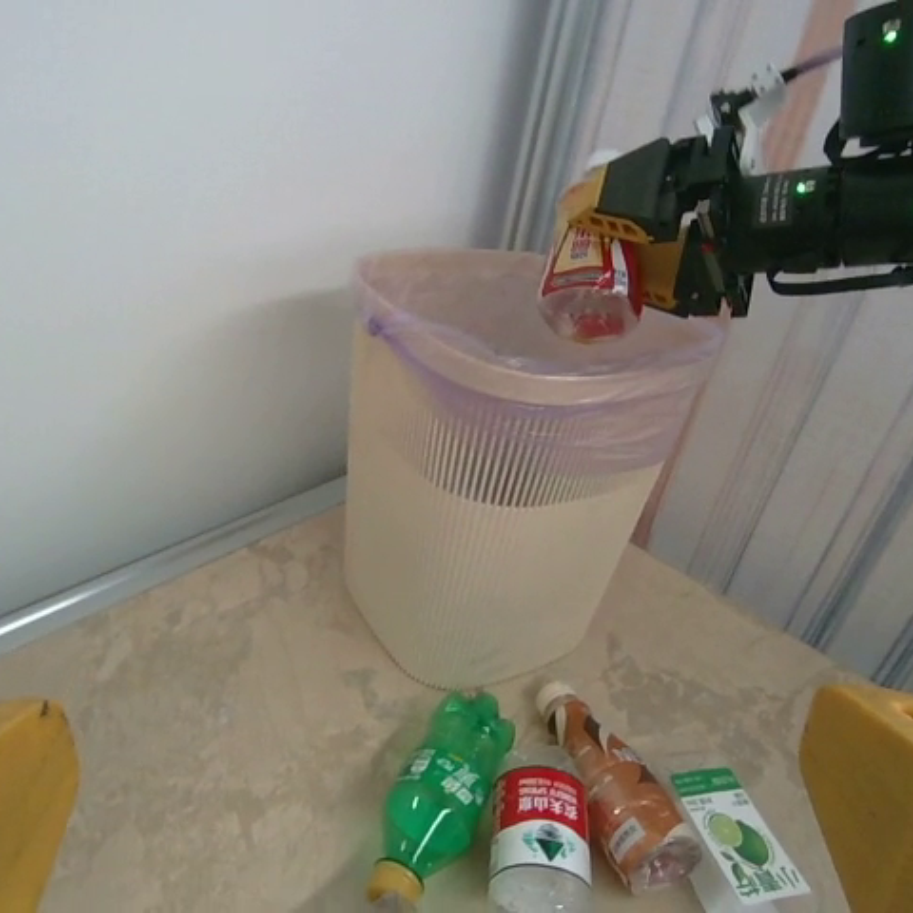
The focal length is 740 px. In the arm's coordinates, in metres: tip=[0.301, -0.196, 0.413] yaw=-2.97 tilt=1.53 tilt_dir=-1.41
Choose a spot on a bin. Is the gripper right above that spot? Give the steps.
Bin: pixel (510, 446)
Spot straight below the gripper: below the image
Offset right in the image: about 0.076 m
Offset up in the image: about 0.360 m
Image right, in the arm's axes = (cos(yaw), sin(yaw)) = (cos(-2.97), sin(-2.97)) = (-0.985, -0.171)
Image up, in the arm's axes = (-sin(yaw), cos(yaw)) = (0.171, -0.985)
Move = offset right * image right + offset up * image up = 0.076 * (-0.985, -0.171) + 0.360 * (0.171, -0.985) = (-0.013, -0.368) m
New position = tip + move = (0.301, -0.196) + (-0.013, -0.368) = (0.288, -0.564) m
Length of the move = sqrt((-0.013)^2 + (-0.368)^2) = 0.368 m
Lined up (within 0.02 m)? 0.368 >= 0.02, so no
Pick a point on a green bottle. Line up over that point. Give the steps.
Green bottle: pixel (438, 797)
Spot straight below the gripper: below the image
Offset right in the image: about 0.057 m
Offset up in the image: about 0.239 m
Image right, in the arm's axes = (cos(yaw), sin(yaw)) = (cos(-2.97), sin(-2.97)) = (-0.985, -0.171)
Image up, in the arm's axes = (-sin(yaw), cos(yaw)) = (0.171, -0.985)
Move = offset right * image right + offset up * image up = 0.057 * (-0.985, -0.171) + 0.239 * (0.171, -0.985) = (-0.015, -0.245) m
New position = tip + move = (0.301, -0.196) + (-0.015, -0.245) = (0.286, -0.441) m
Length of the move = sqrt((-0.015)^2 + (-0.245)^2) = 0.245 m
Lined up to begin with (within 0.02 m)? 0.245 >= 0.02, so no
